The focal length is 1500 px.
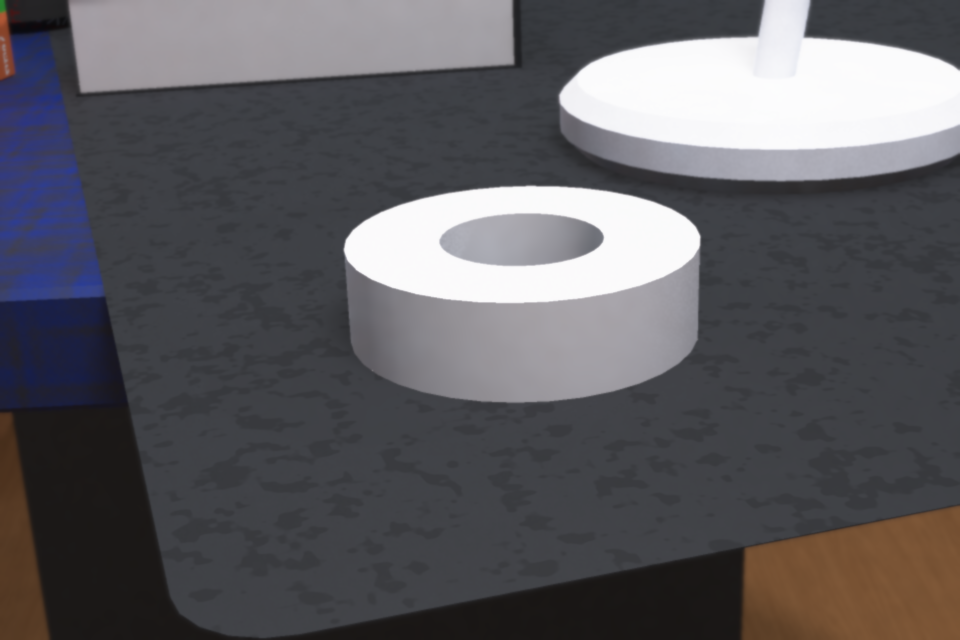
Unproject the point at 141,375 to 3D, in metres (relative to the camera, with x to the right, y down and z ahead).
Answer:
(-0.064, 0.010, 0.283)

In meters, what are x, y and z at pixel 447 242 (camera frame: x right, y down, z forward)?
(-0.006, -0.015, 0.298)

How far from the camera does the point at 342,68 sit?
0.511 metres

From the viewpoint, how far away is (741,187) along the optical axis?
14.70 inches

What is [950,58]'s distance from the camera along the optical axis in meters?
0.509

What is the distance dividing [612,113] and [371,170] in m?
0.067

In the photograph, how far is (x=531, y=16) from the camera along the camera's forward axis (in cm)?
60.6

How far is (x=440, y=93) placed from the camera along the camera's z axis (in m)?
0.487

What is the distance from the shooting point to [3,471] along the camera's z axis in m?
2.071

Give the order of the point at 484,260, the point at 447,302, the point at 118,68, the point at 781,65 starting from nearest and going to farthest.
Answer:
the point at 447,302 < the point at 484,260 < the point at 781,65 < the point at 118,68

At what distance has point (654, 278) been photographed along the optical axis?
268 mm

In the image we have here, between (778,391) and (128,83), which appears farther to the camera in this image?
(128,83)

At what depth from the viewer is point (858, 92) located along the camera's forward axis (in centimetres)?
39.5

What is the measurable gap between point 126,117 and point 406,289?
0.234 meters

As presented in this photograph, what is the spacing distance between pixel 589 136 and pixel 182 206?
0.351 feet

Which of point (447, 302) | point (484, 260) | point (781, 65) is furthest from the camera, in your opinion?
point (781, 65)

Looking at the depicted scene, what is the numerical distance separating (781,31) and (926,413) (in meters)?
0.178

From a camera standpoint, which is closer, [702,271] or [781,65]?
[702,271]

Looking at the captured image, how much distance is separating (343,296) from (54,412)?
97.1 centimetres

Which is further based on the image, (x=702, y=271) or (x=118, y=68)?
(x=118, y=68)

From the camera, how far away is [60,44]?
23.04 inches

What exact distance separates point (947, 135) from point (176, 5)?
254 millimetres

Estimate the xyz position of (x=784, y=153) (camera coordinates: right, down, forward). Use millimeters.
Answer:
(74, -40, 365)
